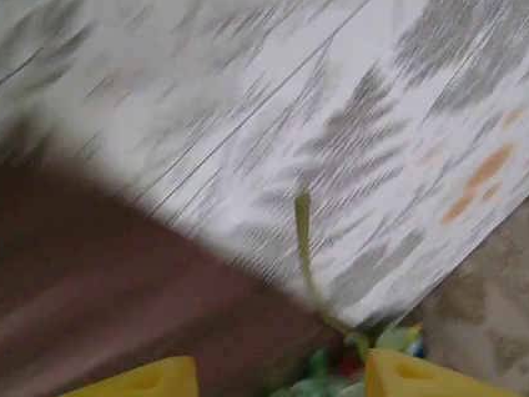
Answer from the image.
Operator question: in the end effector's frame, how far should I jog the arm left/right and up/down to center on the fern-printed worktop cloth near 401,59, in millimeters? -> The sideways and vertical offset from the gripper's axis to the fern-printed worktop cloth near 401,59 is 45 mm right and 41 mm up.
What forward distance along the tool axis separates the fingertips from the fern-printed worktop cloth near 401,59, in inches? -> The forward distance from the fingertips along the gripper's pointing direction to the fern-printed worktop cloth near 401,59 is 4.2 in.
